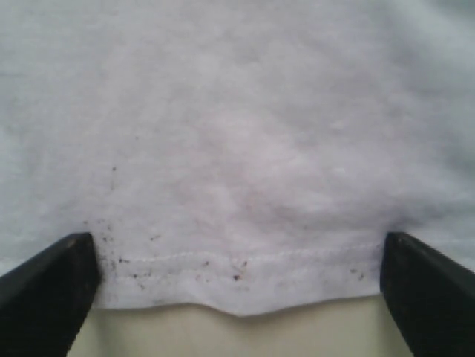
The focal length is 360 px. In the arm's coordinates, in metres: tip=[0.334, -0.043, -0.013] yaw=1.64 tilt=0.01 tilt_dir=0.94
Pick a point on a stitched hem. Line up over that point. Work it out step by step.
Stitched hem: pixel (237, 260)
Spot straight below the gripper: (241, 254)
Gap right in the picture ≈ -0.001 m
Gap up in the picture ≈ -0.003 m
Picture right, in the arm's axes = (cos(yaw), sin(yaw)) = (cos(1.64), sin(1.64)) = (-0.069, 0.998)
Picture up, in the arm's axes = (-sin(yaw), cos(yaw)) = (-0.998, -0.069)
Move = gap right × picture right + gap up × picture up = -0.001 × (-0.069, 0.998) + (-0.003) × (-0.998, -0.069) = (0.003, -0.001) m
New position = tip + move = (0.334, -0.043) + (0.003, -0.001) = (0.337, -0.044) m
Length of the move = √(0.003² + (-0.001)²) = 0.003 m
Already lined up (within 0.02 m)? 0.003 < 0.02, so yes
